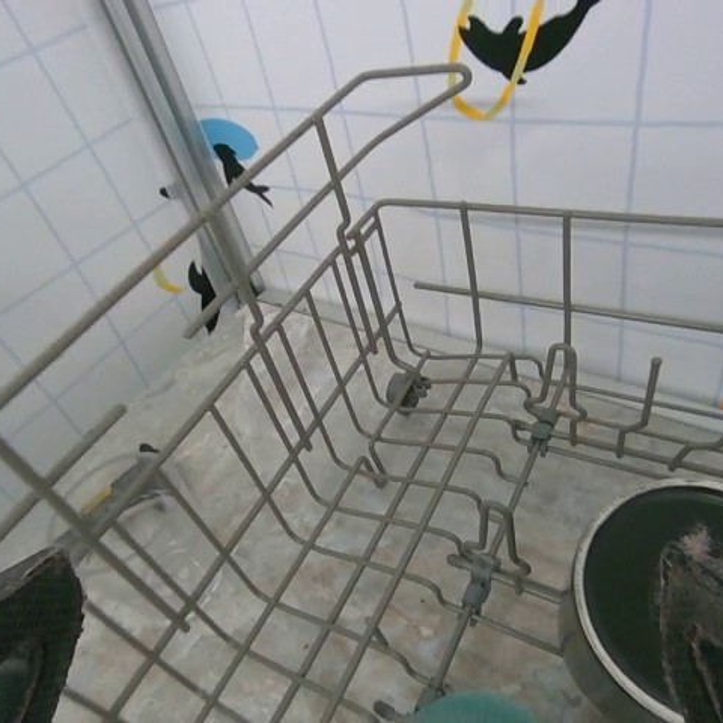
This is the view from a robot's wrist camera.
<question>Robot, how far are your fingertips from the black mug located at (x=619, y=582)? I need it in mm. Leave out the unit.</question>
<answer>140</answer>
